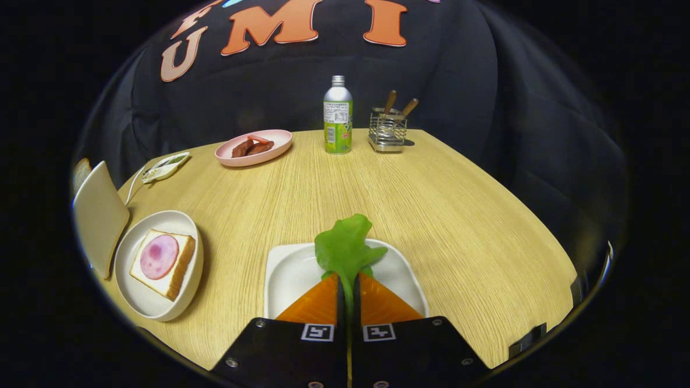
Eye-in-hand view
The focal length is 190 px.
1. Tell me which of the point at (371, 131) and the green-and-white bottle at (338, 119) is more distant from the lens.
The point at (371, 131).
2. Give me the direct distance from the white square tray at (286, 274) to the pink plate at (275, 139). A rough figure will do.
464 mm.
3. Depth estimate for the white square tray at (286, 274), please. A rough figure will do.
167 mm.
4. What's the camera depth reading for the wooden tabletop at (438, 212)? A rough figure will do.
259 mm.
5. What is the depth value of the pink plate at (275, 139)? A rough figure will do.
513 mm.
